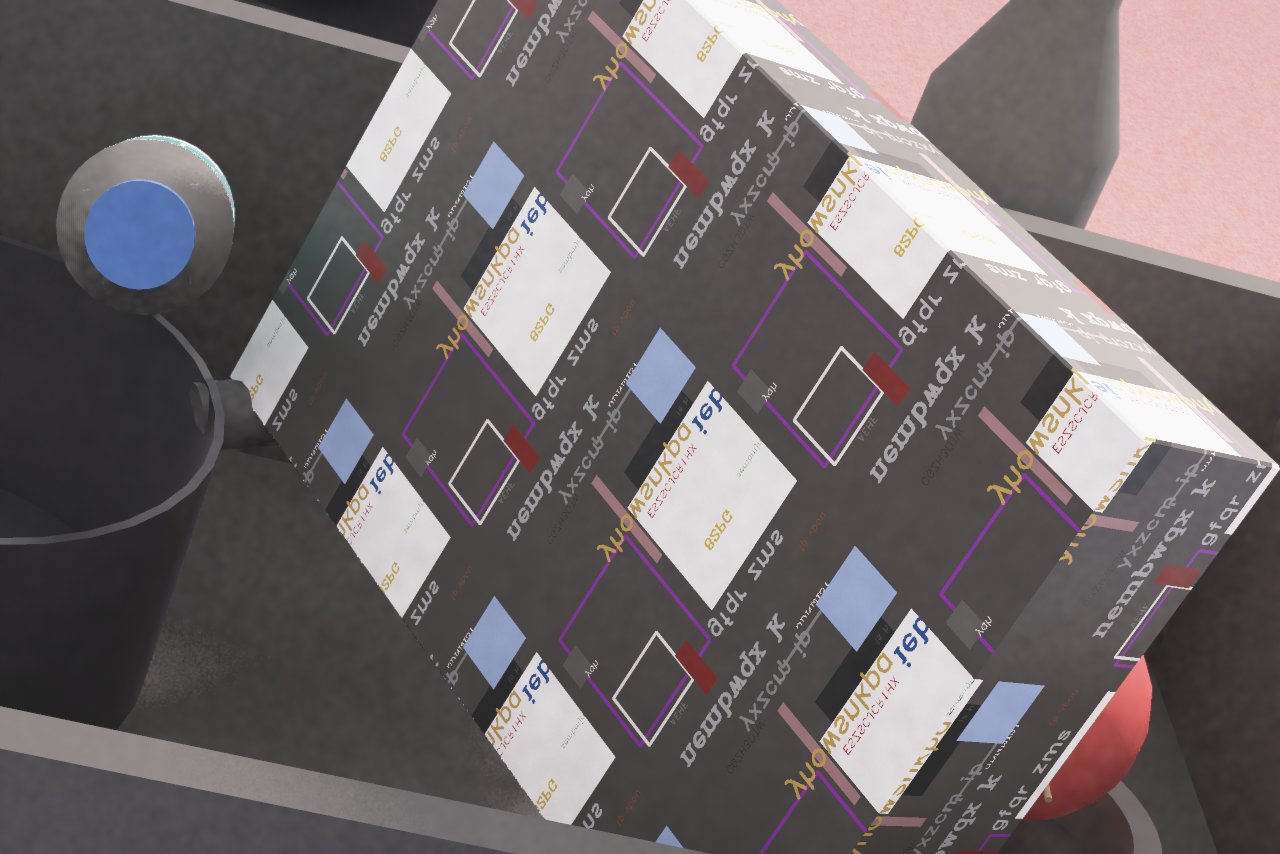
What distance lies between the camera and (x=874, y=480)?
669 mm

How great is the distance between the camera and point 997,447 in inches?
25.35

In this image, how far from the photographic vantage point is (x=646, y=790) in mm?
711

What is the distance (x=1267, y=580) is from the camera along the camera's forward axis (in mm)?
998

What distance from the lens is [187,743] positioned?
85.6 centimetres

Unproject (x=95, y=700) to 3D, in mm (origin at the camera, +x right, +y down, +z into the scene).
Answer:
(-164, 82, 821)

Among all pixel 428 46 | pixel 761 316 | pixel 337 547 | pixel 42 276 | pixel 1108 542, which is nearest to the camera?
pixel 1108 542

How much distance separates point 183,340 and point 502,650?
179 millimetres

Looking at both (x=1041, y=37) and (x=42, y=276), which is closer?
(x=42, y=276)

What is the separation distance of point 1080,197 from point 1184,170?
10.099 ft

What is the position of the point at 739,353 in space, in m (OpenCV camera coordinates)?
(0.026, -0.019, 0.707)

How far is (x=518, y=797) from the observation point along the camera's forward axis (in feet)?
2.91

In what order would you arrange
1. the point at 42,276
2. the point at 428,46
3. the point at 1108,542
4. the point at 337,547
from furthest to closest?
the point at 337,547 > the point at 42,276 > the point at 428,46 > the point at 1108,542

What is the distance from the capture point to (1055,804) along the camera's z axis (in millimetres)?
896

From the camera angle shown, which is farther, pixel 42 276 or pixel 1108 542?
pixel 42 276

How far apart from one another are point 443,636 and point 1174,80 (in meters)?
3.69

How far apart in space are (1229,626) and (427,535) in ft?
1.21

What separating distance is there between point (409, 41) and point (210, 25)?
133.1 cm

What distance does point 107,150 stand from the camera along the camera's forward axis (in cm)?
79.2

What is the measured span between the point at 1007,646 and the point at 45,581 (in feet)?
0.93

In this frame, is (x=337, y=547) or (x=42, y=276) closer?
(x=42, y=276)

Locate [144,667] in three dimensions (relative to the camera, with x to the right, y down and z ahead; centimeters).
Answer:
(-15.4, 7.5, 85.0)

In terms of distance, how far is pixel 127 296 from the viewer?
0.79m
